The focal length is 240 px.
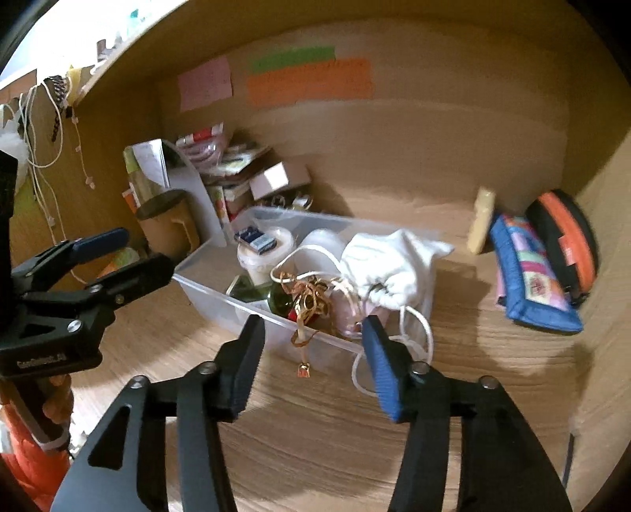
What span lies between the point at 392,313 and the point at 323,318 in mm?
92

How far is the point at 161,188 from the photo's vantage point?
37.4 cm

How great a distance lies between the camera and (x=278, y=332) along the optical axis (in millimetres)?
188

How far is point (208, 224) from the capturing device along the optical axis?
0.38 m

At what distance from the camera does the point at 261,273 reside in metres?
0.25

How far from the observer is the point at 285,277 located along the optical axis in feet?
0.71

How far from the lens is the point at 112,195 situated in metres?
0.35

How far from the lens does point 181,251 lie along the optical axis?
1.156 ft

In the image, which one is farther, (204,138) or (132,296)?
(204,138)

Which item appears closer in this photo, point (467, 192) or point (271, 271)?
point (271, 271)

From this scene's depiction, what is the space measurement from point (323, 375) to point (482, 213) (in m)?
0.29

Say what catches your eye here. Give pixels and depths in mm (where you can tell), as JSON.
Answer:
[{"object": "blue patchwork pouch", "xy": [529, 276]}, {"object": "brown cup", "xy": [168, 225], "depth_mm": 319}, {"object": "white tub", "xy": [260, 268], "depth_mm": 249}, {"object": "green bottle", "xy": [282, 301], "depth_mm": 227}, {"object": "clear plastic bin", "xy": [221, 307]}, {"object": "white drawstring pouch", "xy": [389, 260], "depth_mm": 171}]

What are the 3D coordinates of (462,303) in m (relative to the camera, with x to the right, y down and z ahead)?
(0.178, 0.049, 0.247)

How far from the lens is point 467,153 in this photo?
267mm

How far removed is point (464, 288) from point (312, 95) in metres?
0.34

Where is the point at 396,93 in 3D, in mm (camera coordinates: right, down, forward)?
(115, -231, 259)

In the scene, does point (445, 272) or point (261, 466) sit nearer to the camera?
point (261, 466)

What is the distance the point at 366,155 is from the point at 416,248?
215mm
